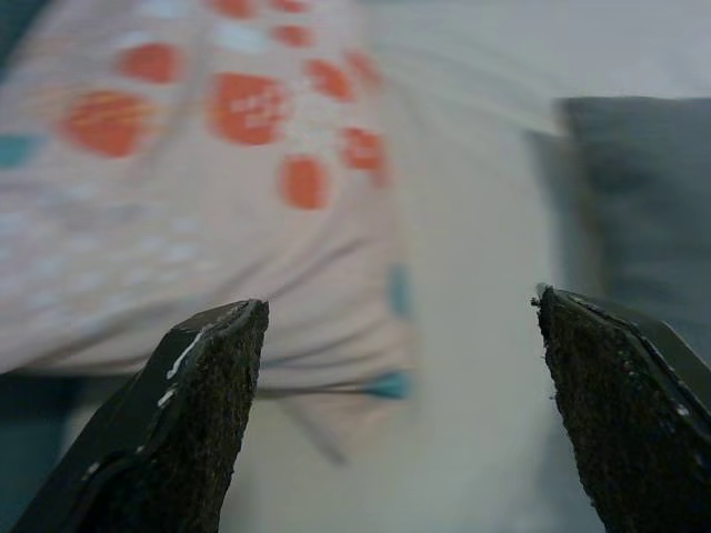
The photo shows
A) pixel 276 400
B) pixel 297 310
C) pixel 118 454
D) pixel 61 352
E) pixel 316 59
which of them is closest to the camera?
pixel 118 454

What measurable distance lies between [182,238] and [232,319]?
0.232 m

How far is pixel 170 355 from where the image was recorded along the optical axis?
73mm

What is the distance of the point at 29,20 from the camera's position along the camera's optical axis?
400 mm

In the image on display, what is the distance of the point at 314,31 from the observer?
1.642 ft

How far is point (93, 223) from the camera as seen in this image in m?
0.286

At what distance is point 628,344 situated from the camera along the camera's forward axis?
7.2 centimetres

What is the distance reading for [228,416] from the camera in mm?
84

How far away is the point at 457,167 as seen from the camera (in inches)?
21.50

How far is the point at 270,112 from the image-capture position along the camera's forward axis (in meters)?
0.381

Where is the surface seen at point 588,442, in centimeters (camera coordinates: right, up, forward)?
(4.3, -3.3, 8.3)

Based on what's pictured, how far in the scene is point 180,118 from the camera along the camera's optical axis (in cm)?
34.6

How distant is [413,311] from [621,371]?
355 mm

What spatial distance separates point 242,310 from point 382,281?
10.73 inches

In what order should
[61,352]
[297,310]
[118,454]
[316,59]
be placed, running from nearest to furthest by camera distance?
[118,454]
[61,352]
[297,310]
[316,59]

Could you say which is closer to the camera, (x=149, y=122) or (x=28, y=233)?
(x=28, y=233)

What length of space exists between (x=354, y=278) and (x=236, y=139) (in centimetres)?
14.4

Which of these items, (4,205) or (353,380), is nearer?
(4,205)

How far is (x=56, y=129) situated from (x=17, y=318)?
14.1 centimetres

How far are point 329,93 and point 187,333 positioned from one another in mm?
404

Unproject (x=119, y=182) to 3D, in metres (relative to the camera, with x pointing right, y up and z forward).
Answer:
(-0.162, 0.058, 0.303)

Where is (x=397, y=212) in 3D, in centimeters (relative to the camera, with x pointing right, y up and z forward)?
(4.4, 6.1, 50.2)

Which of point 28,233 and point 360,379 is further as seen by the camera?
point 360,379
